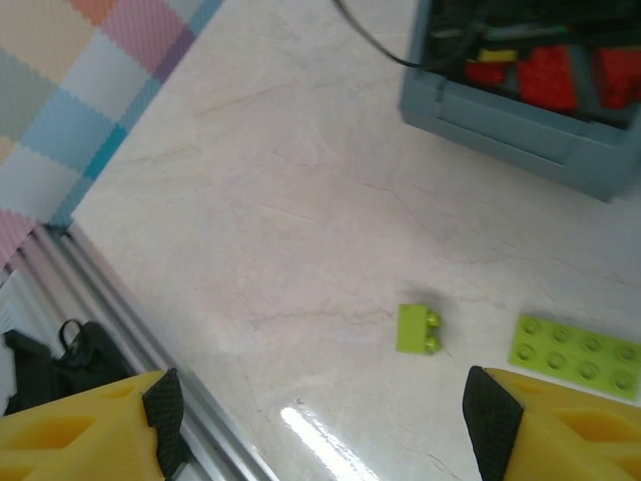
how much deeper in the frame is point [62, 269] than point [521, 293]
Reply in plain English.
Depth difference is 22.7 cm.
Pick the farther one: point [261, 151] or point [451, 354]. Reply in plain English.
I think point [261, 151].
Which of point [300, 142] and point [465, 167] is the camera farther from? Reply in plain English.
Point [300, 142] is farther.
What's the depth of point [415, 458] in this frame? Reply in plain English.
It's about 26.2 cm away.
